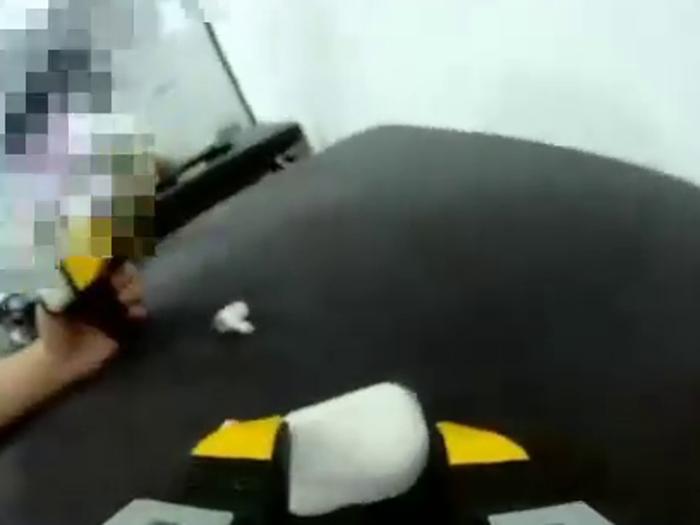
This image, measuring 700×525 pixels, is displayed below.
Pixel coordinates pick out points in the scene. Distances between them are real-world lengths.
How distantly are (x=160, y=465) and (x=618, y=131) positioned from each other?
0.410m

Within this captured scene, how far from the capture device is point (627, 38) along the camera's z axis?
178 mm

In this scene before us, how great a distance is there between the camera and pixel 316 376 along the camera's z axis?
0.539 ft

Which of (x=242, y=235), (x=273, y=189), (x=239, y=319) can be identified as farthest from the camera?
(x=273, y=189)

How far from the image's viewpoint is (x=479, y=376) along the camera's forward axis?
0.128 meters

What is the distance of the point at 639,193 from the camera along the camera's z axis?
170 millimetres

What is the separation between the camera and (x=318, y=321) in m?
0.199

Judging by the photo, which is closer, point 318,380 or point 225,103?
point 318,380

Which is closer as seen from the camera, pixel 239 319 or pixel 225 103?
pixel 239 319

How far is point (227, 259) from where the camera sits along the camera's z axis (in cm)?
34.1

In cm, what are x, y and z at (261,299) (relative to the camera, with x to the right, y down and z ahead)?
(-6.2, 2.6, 24.6)

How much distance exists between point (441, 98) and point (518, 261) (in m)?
0.366

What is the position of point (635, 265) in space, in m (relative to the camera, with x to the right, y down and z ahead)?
(0.134, 0.002, 0.132)

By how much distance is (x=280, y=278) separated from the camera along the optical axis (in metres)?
0.260

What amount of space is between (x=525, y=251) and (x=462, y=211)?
69 mm

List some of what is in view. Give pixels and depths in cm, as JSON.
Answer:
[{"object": "black table", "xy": [587, 307], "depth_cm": 12.9}, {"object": "small white earphone", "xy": [230, 318], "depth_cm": 22.8}, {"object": "white charging case", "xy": [354, 448], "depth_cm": 9.7}]

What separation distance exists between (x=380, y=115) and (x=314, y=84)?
292 millimetres

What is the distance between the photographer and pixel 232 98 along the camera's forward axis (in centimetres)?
202.2
